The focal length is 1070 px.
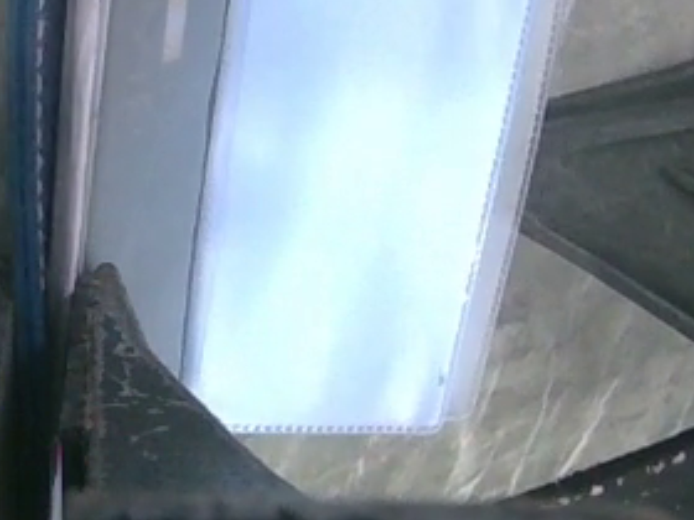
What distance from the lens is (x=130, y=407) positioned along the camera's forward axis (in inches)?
3.61

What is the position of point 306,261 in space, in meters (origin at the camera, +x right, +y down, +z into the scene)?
(-0.008, 0.000, 0.203)

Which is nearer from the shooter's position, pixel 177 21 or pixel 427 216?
pixel 177 21

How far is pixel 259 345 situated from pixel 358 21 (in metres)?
0.063

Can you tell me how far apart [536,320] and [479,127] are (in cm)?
8.7

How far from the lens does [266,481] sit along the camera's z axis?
8.0cm

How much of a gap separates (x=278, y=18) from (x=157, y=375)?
3.88 inches

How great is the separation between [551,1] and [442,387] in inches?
3.08

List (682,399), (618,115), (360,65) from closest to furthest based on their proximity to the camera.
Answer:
(360,65) < (618,115) < (682,399)

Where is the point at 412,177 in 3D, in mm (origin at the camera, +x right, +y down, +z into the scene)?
(11, -16, 208)

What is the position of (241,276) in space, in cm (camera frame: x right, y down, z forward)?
(-2.0, 0.3, 19.8)

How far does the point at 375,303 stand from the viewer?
0.214 meters

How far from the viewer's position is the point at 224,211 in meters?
0.190

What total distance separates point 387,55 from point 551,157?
0.043 meters

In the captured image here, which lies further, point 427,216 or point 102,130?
point 427,216

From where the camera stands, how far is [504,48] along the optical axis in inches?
8.22

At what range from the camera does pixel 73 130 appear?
0.441 ft

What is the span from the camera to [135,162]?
151mm

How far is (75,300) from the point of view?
4.86 inches

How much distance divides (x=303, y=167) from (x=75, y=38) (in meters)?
0.071

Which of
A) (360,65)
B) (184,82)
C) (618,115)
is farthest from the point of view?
(618,115)

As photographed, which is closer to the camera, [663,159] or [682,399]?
[663,159]

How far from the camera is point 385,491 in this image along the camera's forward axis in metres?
0.267
